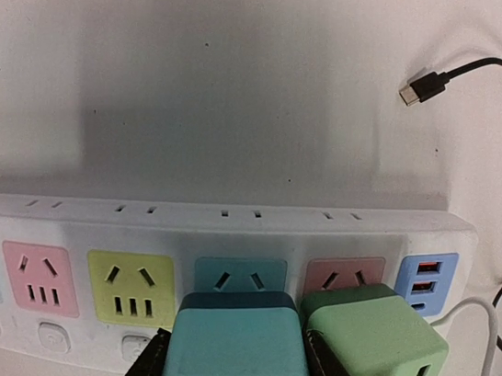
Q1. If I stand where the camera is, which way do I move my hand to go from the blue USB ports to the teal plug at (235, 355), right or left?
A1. left

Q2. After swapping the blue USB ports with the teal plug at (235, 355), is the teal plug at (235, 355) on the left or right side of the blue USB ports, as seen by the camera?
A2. right

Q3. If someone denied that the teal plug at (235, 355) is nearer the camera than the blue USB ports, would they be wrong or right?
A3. wrong

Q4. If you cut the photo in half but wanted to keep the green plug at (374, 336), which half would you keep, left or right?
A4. right

